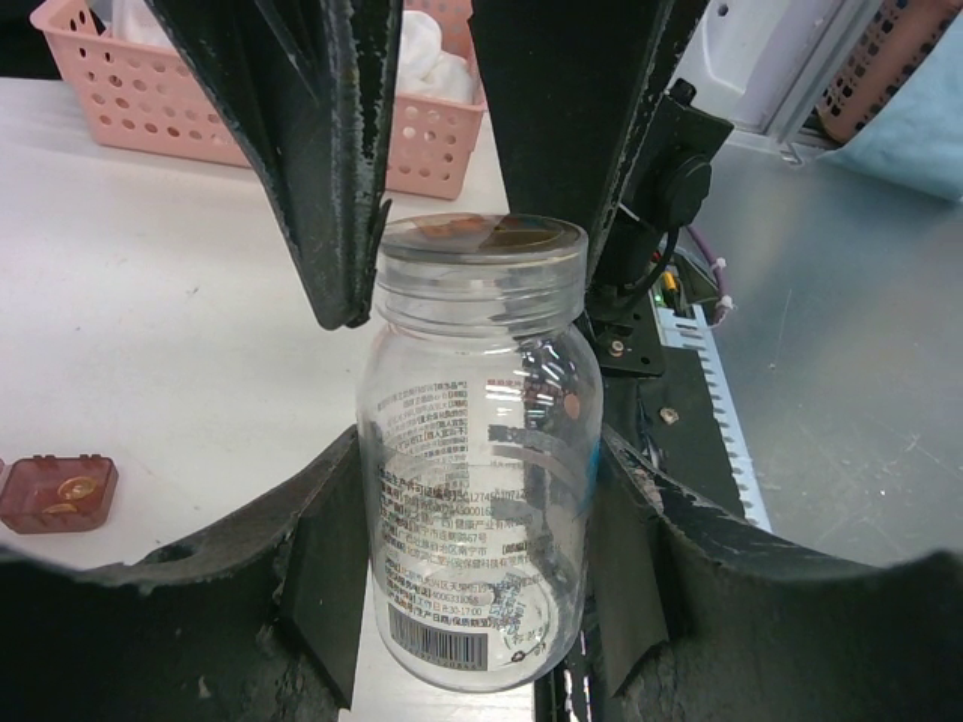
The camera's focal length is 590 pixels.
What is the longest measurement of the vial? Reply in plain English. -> The longest side of the vial is approximately 3.7 inches.
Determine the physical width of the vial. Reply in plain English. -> The vial has a width of 1.8 inches.
